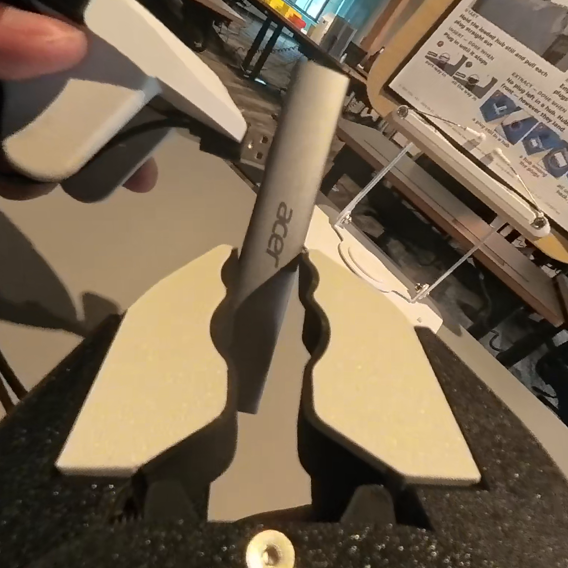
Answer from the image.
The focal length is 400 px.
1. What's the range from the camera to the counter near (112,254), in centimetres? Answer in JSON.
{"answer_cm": 26.5}
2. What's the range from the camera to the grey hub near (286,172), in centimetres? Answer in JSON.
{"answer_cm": 13.4}
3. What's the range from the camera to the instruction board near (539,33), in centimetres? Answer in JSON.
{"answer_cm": 42.3}
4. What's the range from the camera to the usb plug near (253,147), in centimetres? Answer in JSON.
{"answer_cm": 14.0}
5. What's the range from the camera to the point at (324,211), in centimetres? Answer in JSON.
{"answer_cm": 55.3}
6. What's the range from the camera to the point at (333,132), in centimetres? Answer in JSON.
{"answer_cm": 13.4}
